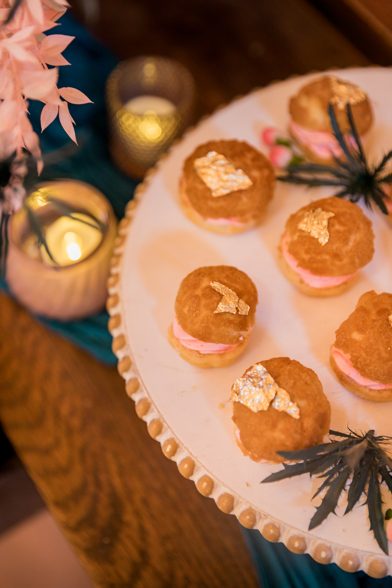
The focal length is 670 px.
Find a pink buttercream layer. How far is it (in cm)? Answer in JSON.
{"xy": [311, 276], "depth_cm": 35.8}
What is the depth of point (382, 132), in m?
0.417
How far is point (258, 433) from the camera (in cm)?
31.4
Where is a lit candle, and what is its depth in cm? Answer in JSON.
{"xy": [71, 239], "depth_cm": 43.0}
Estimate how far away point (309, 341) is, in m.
0.355
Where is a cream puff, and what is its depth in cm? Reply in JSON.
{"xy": [279, 409], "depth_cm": 31.5}
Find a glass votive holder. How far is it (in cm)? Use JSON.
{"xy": [65, 251], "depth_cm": 42.5}
